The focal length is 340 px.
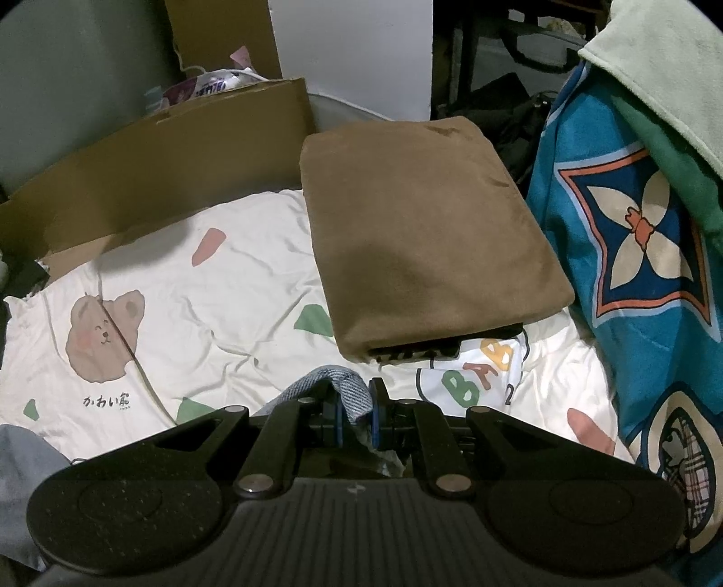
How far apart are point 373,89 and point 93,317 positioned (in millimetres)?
589

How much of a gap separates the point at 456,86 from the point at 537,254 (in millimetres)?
469

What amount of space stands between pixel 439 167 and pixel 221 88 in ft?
1.261

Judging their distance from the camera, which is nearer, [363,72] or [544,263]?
[544,263]

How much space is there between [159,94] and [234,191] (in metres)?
0.270

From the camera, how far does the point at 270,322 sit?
408 millimetres

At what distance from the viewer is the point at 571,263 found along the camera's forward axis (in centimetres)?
32.9

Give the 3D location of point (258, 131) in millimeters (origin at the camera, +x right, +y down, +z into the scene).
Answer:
(-157, -270, 451)

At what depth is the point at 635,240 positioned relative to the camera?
8.76 inches

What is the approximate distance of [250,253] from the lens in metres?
0.473

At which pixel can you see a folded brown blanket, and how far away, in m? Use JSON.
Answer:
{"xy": [425, 244], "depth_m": 0.343}

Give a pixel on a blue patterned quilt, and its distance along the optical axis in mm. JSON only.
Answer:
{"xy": [633, 249], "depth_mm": 227}

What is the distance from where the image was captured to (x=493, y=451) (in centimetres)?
6.7

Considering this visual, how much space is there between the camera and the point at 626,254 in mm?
238

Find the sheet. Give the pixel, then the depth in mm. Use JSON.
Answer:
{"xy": [204, 294], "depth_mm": 443}

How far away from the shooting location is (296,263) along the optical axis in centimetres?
45.2

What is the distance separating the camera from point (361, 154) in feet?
1.283

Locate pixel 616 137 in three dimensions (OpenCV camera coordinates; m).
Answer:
(0.221, -0.148, 0.202)

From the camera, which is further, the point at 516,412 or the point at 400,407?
the point at 516,412

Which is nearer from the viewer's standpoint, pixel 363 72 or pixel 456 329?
pixel 456 329
